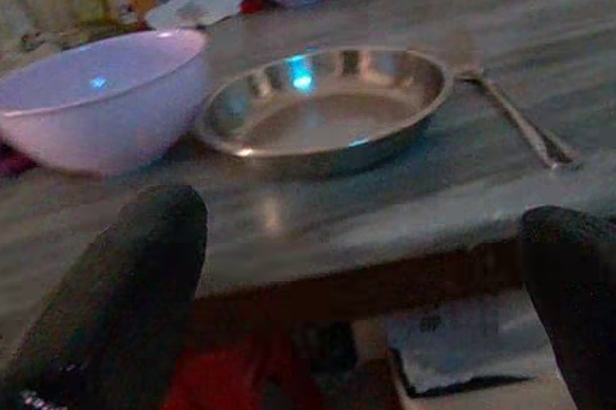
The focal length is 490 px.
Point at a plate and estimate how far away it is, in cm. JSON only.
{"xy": [324, 113], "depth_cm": 32.0}
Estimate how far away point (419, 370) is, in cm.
67.5
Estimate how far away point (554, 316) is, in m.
0.09
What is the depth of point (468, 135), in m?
0.27
